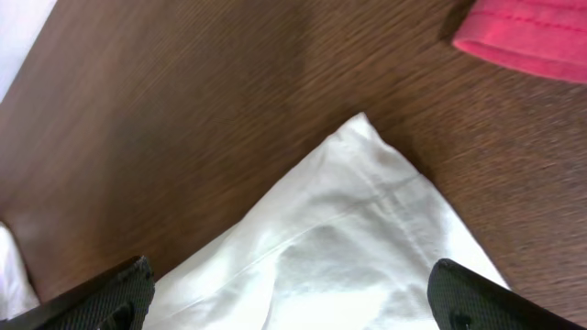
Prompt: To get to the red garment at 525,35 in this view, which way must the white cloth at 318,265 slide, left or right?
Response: right

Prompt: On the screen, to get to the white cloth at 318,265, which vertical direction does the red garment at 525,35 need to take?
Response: down

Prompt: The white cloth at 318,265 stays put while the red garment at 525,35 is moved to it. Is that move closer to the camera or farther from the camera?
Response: farther

